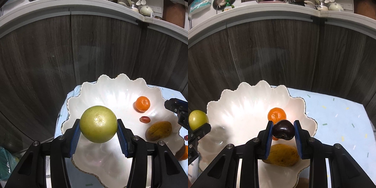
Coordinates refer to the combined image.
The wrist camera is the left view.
<question>Can you tell if the white scalloped bowl near (114,88) is more than 50 cm away from the camera? Return a boolean.</question>
<answer>False</answer>
<question>How far into the scene is the small red grape-like fruit near (144,119), counting from the camera? Give it in cm. Number only.</question>
<answer>20.2</answer>
<question>The tangerine near (142,104) and the small red grape-like fruit near (144,119): distance? Give it in cm. Number only.</question>
<answer>4.4</answer>
<question>How far apart are the point at (92,21) and the yellow-brown mango near (158,130) in real space, point to point? Give it in cm. Number only.</question>
<answer>41.0</answer>
<question>Estimate how far from the lens the large green round fruit near (98,124) is. Give it in cm. Number only.</question>
<answer>8.7</answer>
<question>Okay, the point at (92,21) versus the yellow-brown mango near (158,130): which one's closer to the camera?</question>
<answer>yellow-brown mango near (158,130)</answer>
